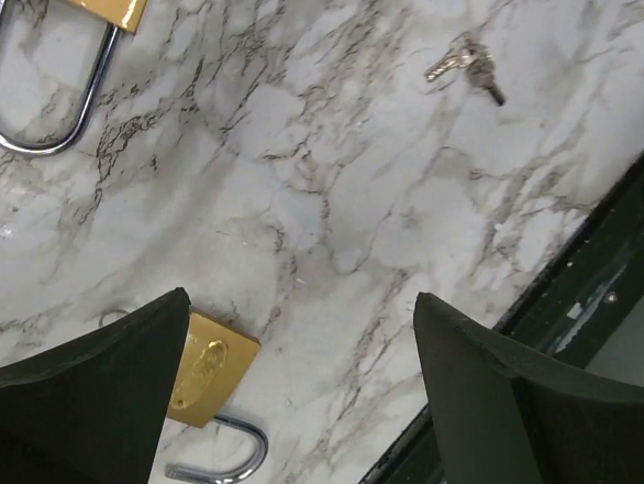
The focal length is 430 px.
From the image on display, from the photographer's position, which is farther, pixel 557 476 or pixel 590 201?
pixel 590 201

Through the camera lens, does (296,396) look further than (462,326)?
Yes

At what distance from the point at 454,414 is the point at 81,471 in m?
0.085

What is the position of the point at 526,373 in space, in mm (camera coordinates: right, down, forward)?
(38, 24, 79)

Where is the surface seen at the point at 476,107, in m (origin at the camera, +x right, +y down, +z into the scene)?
(0.106, -0.092, 0.295)

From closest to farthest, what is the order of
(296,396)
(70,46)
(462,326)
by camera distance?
(462,326)
(70,46)
(296,396)

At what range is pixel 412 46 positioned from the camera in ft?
0.864

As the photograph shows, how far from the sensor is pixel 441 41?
0.886 feet

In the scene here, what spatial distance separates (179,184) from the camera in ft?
0.760

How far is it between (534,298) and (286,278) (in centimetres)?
24.1

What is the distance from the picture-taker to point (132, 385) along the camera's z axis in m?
0.105

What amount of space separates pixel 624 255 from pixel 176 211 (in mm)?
414

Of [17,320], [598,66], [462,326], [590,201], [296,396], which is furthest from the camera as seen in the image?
[590,201]

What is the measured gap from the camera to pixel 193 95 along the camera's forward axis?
222mm

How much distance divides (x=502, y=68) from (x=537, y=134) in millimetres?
62

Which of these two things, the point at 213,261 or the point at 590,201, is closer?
the point at 213,261

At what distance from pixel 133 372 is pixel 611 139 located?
15.86 inches

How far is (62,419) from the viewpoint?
77mm

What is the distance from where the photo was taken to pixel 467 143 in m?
0.301

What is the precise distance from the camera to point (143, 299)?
241 mm

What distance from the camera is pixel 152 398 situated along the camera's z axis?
0.117 meters

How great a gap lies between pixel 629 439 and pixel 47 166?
0.236 meters

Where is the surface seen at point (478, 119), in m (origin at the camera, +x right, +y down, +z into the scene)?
(0.108, -0.085, 0.298)
